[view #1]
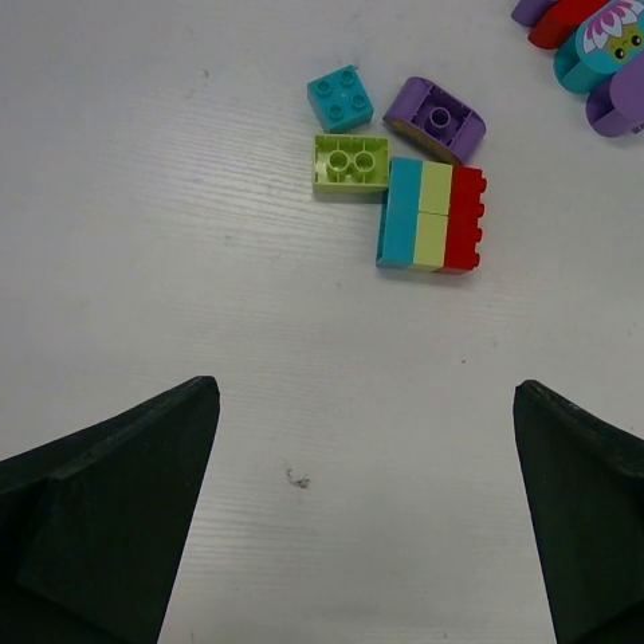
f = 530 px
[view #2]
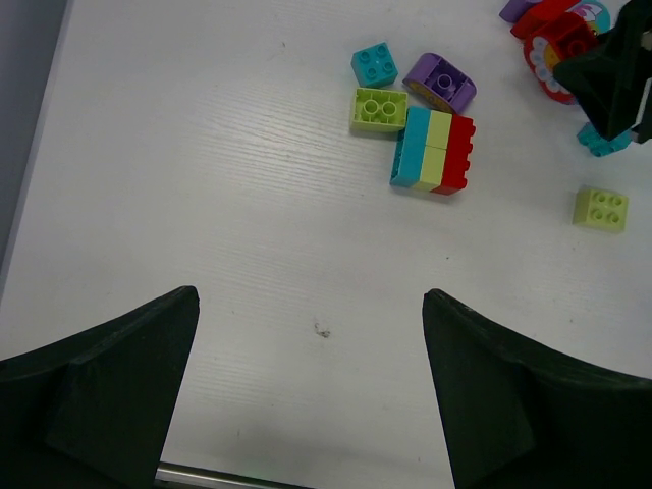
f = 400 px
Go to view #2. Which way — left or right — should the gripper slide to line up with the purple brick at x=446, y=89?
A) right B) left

A) right

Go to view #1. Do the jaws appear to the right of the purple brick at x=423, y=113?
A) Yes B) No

B) No

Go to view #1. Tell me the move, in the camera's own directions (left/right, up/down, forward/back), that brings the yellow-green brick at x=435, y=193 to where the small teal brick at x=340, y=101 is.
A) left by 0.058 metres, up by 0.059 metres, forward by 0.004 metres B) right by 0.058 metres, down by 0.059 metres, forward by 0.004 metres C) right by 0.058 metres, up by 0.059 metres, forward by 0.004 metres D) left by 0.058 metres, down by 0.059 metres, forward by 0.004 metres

A) left by 0.058 metres, up by 0.059 metres, forward by 0.004 metres

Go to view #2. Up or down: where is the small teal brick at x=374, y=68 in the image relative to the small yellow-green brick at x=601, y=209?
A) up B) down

A) up

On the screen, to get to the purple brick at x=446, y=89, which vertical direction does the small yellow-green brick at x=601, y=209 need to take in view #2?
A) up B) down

A) up

